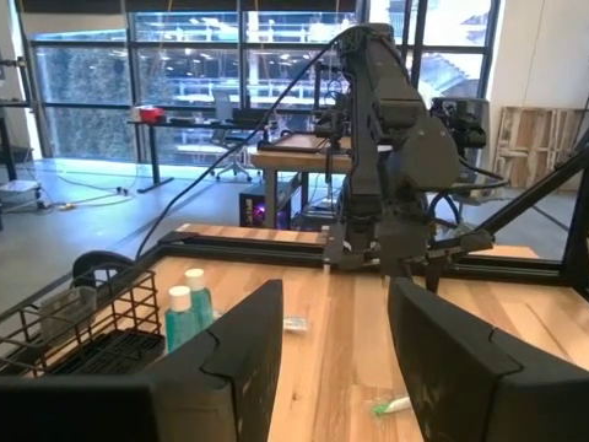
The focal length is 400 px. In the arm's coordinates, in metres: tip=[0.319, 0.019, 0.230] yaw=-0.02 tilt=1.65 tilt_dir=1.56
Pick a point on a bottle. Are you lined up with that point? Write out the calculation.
Bottle: at (183, 329)
Where the gripper would land, going straight down: below the image
Offset right in the image ~ -0.142 m
Offset up in the image ~ 0.291 m
Image right, in the arm's axes = (cos(yaw), sin(yaw)) = (cos(-0.02), sin(-0.02)) = (1.000, -0.020)
Image up, in the arm's axes = (-sin(yaw), cos(yaw)) = (0.020, 1.000)
Move = offset right * image right + offset up * image up = -0.142 * (1.000, -0.020) + 0.291 * (0.020, 1.000) = (-0.136, 0.294) m
Target = tip + move = (0.319, 0.019) + (-0.136, 0.294) = (0.183, 0.313) m
Distance to move = sqrt((-0.136)**2 + 0.294**2) = 0.324 m
Lined up (within 0.02 m)? 0.324 >= 0.02, so no
